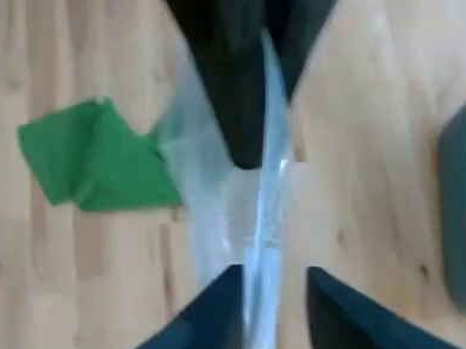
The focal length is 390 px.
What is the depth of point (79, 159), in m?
0.413
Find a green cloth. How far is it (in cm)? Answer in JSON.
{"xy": [97, 164], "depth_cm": 40.1}
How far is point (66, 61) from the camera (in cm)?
44.2
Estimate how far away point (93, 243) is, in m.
0.405
